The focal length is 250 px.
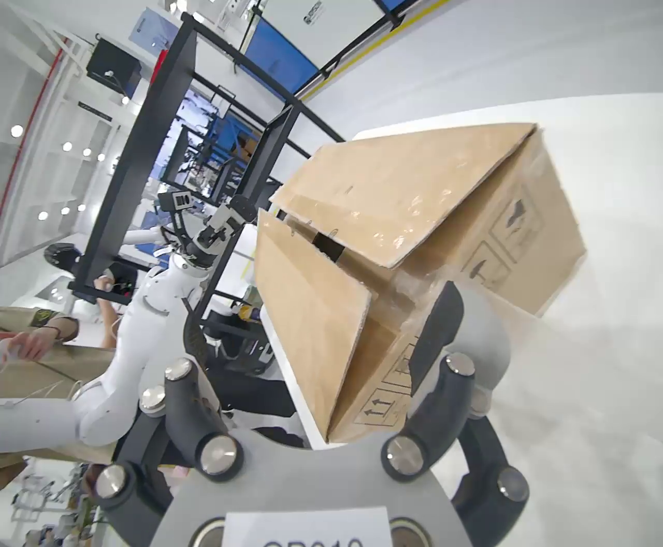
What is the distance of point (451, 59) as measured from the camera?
144.0 centimetres

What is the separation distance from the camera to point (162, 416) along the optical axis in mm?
77

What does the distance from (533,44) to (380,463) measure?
1734 mm

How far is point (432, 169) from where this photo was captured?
0.566ft

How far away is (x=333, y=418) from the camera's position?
0.171 m

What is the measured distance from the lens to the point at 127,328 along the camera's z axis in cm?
49.6

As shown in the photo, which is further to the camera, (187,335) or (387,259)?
(387,259)

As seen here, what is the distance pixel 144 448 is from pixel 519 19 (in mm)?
2002

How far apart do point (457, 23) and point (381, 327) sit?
7.605 ft

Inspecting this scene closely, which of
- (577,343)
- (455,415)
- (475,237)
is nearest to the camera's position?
(455,415)

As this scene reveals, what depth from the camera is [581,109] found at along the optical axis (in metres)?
0.255

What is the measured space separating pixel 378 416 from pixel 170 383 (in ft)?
0.507

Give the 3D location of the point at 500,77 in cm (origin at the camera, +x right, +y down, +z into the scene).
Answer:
(84.4, -93.7, 111.1)

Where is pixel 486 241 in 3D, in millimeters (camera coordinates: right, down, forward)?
(98, -19, 150)

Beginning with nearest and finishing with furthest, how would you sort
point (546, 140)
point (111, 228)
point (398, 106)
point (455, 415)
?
1. point (455, 415)
2. point (546, 140)
3. point (111, 228)
4. point (398, 106)

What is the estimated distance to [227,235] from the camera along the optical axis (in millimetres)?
483

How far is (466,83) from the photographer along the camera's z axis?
127.6cm

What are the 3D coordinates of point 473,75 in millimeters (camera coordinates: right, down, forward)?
(795, -1052, 1253)

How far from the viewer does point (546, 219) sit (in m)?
0.167

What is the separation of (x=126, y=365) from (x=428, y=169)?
0.616 m

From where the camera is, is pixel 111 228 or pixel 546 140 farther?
pixel 111 228

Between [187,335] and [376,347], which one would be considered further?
[376,347]

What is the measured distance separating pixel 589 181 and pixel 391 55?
263.9cm
